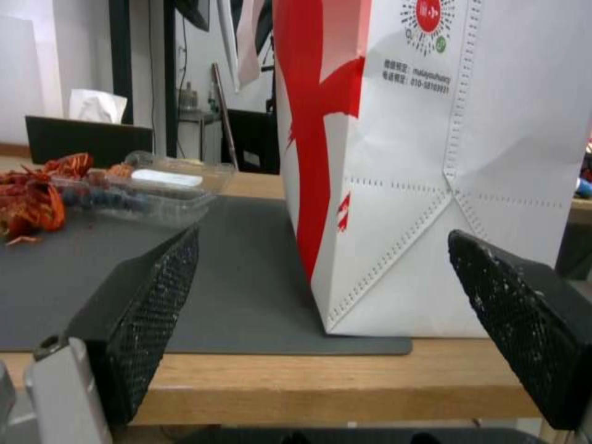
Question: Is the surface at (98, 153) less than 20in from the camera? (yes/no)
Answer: No.

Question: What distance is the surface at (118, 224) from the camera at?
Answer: 15.9in.

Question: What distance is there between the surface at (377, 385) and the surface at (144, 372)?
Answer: 6.3in.

